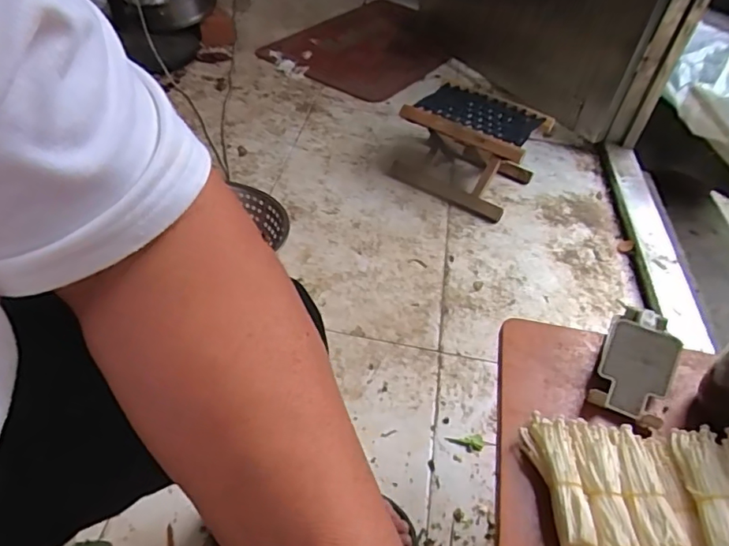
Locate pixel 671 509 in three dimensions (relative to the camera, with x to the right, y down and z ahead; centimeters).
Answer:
(24.4, 18.8, 41.1)

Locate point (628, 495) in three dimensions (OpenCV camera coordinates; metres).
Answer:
(0.215, 0.181, 0.421)

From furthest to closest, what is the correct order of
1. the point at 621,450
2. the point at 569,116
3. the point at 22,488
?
the point at 569,116 → the point at 621,450 → the point at 22,488

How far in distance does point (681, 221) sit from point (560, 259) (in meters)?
0.567

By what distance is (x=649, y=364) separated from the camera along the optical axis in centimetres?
50.2

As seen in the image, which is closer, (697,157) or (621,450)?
(621,450)

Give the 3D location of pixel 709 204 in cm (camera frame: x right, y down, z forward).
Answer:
(88.8, -17.6, 133.0)

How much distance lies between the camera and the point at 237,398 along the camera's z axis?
0.205 m

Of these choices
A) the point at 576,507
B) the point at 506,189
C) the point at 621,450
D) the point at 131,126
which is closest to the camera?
the point at 131,126

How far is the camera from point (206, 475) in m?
0.208

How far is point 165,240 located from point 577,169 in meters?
1.238

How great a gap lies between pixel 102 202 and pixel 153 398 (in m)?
0.084

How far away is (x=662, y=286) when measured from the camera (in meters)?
0.981

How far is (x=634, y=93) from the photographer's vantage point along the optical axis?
4.046ft

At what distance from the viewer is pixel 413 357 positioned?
85.9 cm

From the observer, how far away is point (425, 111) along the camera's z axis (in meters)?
1.073

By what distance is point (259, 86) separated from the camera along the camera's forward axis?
1.454m

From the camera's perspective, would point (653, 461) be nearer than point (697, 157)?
Yes

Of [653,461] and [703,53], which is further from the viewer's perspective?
[703,53]

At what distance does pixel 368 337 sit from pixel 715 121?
956 mm

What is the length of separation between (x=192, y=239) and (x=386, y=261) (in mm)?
781

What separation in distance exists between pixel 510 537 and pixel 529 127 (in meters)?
0.863

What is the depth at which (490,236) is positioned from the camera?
3.525ft
